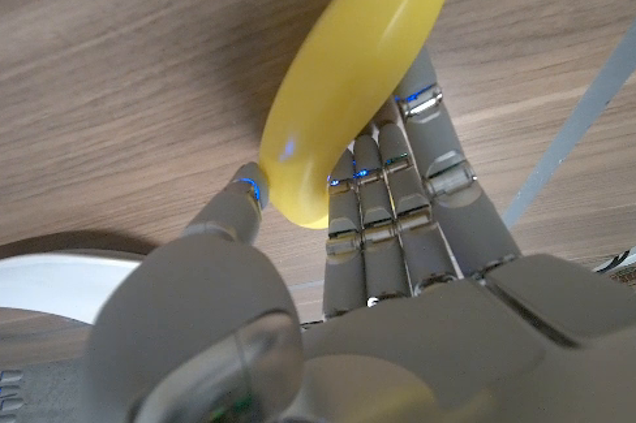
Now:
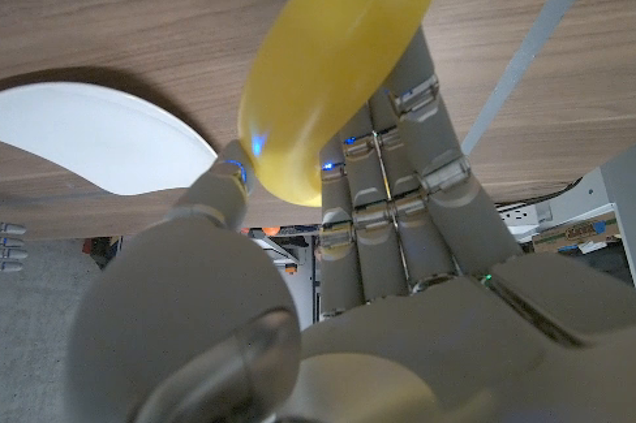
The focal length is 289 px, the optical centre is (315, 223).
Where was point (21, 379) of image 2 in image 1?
out of view
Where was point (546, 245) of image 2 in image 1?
hidden
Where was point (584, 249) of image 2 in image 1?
out of view
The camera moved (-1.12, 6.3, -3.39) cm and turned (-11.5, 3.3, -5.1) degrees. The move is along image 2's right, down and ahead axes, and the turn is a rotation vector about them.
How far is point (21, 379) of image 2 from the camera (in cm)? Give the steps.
In image 1: out of view, so can't triangulate
Depth by eye ≈ 93.4 cm
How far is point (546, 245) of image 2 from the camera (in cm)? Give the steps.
In image 1: hidden, so can't triangulate
Depth by eye ≈ 160.1 cm
